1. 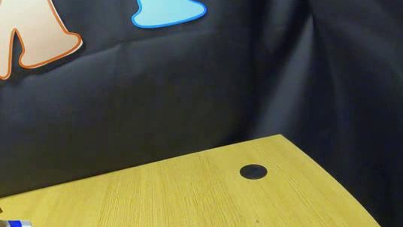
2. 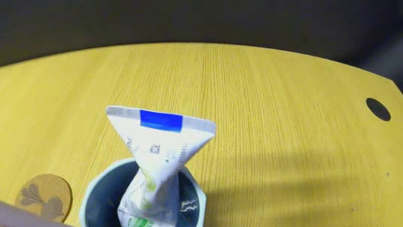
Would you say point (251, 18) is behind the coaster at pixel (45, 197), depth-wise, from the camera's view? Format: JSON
{"value": true}
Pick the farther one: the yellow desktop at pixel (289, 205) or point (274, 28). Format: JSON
{"value": "point (274, 28)"}
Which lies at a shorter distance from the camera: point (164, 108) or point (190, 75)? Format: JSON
{"value": "point (164, 108)"}
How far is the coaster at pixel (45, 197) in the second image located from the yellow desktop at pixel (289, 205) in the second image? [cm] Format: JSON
{"value_cm": 28.8}
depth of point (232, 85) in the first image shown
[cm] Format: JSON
{"value_cm": 61.2}
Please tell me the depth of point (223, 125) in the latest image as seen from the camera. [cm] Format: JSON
{"value_cm": 31.6}
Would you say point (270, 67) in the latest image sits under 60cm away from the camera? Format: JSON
{"value": true}
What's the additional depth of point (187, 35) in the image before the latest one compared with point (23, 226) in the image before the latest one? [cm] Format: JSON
{"value_cm": 38.4}
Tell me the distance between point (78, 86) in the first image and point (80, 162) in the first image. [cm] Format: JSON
{"value_cm": 22.0}
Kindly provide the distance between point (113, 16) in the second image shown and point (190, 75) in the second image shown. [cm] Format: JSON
{"value_cm": 20.2}
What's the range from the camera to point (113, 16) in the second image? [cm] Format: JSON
{"value_cm": 41.2}
